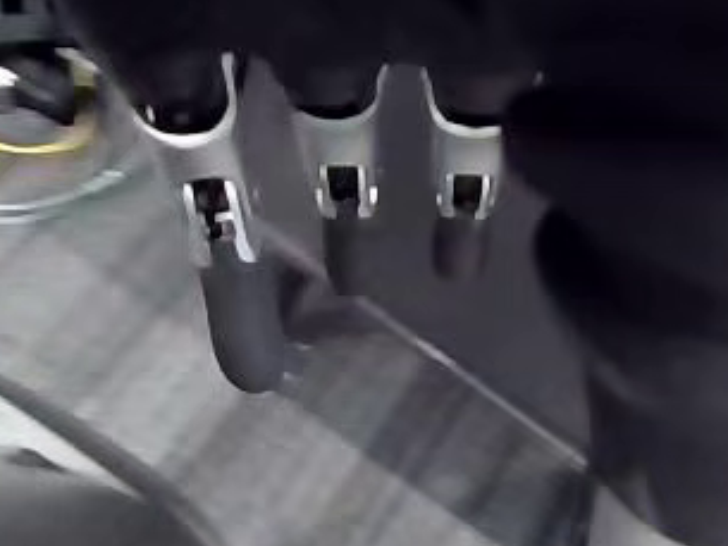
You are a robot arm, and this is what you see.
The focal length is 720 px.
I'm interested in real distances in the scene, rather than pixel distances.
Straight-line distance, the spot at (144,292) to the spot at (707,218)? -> approximately 67.6 centimetres
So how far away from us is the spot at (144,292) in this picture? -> approximately 68.6 centimetres
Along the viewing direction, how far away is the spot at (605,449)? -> approximately 7.3 centimetres
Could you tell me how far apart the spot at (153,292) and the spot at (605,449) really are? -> approximately 65.4 centimetres
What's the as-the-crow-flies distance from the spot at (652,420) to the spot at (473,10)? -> approximately 3.9 centimetres
